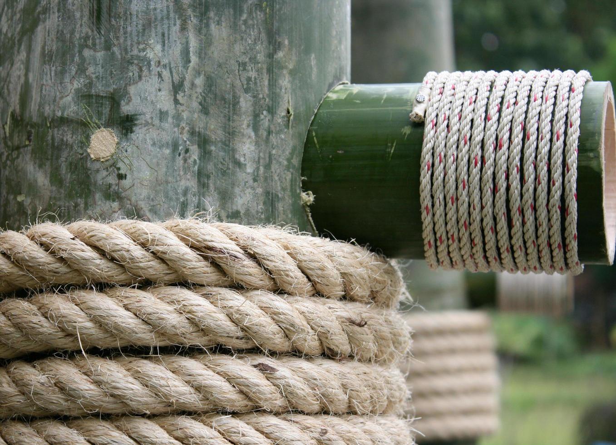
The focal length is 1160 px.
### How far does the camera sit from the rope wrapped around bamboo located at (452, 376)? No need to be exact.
1.4 metres.

